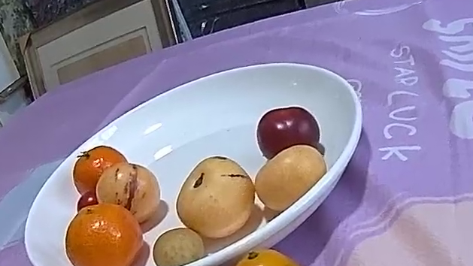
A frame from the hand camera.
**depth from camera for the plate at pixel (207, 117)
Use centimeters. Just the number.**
41.2

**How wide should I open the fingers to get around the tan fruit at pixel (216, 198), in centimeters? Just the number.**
4.3

